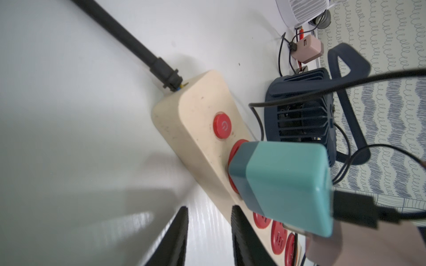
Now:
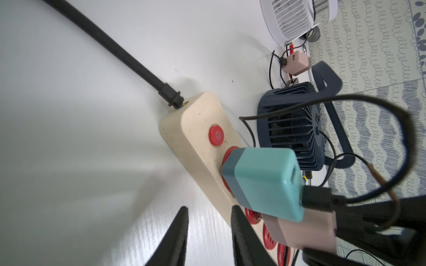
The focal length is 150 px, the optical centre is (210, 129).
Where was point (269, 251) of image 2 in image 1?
[275, 255]
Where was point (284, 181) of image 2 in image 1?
[316, 188]
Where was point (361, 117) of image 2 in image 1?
[369, 110]
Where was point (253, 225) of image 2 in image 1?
[260, 228]
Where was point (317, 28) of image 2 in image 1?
[328, 12]
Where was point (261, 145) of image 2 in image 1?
[268, 139]
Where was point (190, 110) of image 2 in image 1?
[190, 92]
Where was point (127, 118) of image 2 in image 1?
[108, 101]
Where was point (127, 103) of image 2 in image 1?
[109, 81]
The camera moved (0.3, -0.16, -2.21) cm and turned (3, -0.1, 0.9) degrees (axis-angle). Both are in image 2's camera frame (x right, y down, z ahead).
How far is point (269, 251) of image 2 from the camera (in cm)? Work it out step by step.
Match in image 1: (275, 255)
Lens distortion: small, but non-square pixels can throw off triangulation
Estimated depth ~ 15.5 cm
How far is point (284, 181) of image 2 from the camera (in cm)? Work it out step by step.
Match in image 1: (316, 188)
Lens distortion: small
With the camera's turn undone = (316, 188) rotated by (-3, 0.1, -0.9) degrees = (320, 196)
Parallax in x = 320 - 284 = 36 px
Pixels from centre = 320 - 210 = 110 px
Depth = (focal length * move right - pixels from centre * move ahead) / parallax = (150 * 0.3 - 110 * (-2.21)) / 36 = (45 - (-243.1)) / 36 = 288.1 / 36 = 8.0 cm
